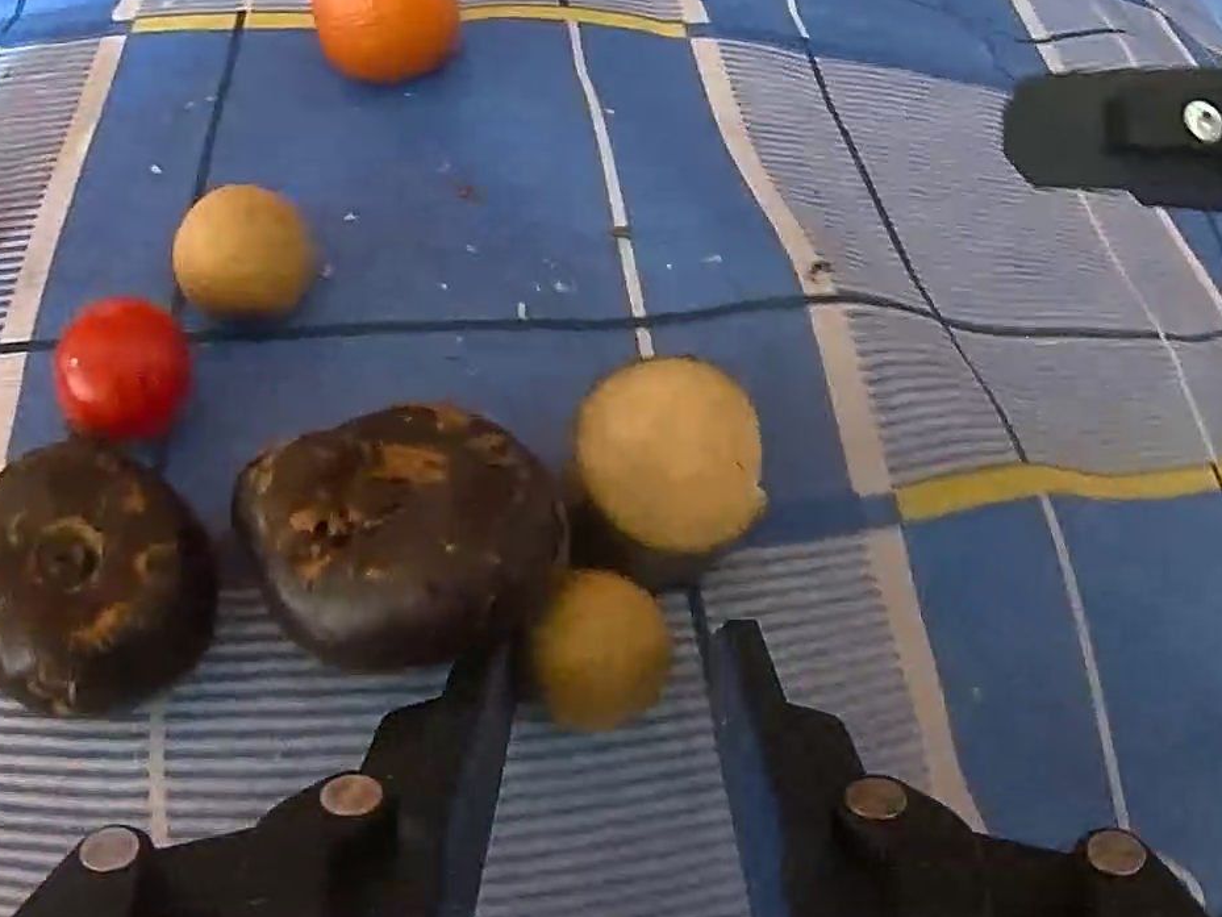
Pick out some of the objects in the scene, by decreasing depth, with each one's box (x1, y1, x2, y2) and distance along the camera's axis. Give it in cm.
- red cherry tomato: [54, 297, 191, 442]; 11.7 cm
- dark brown round vegetable: [233, 404, 567, 672]; 10.7 cm

